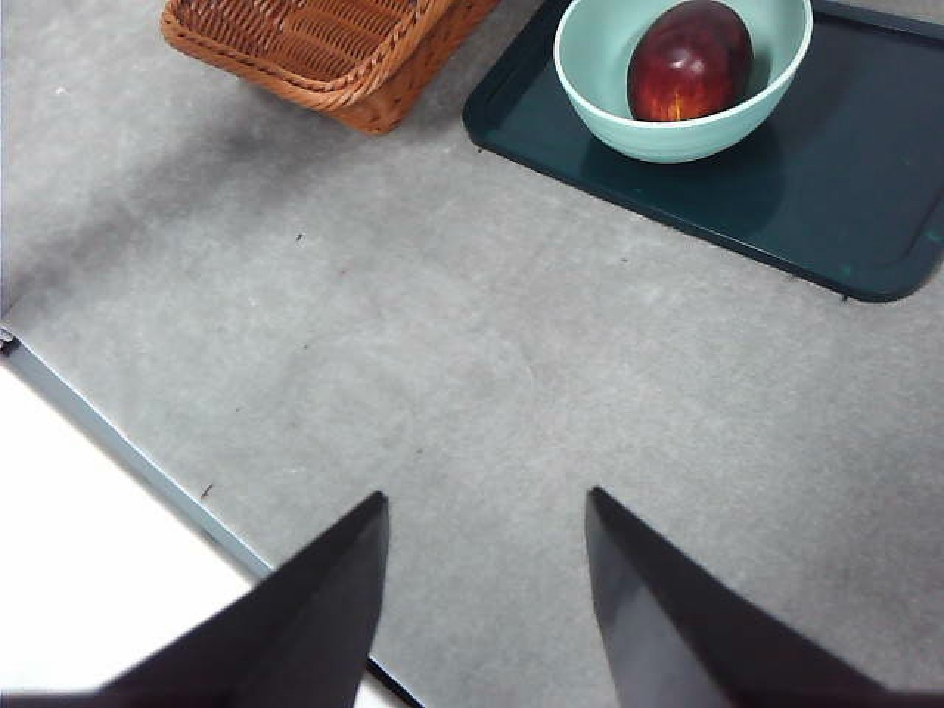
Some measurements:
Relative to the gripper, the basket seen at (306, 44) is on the left.
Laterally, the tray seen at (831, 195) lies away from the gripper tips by seventeen centimetres to the right.
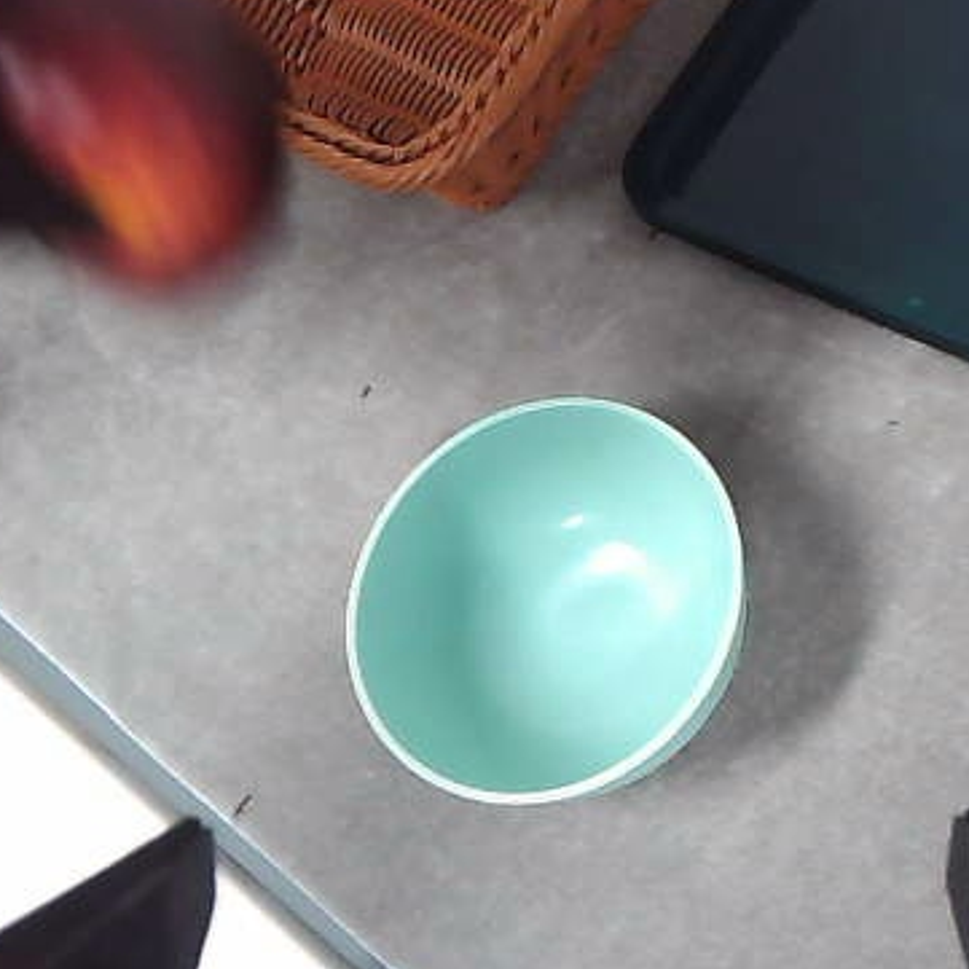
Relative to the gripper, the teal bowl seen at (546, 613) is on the left.
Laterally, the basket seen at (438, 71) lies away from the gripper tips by six centimetres to the left.
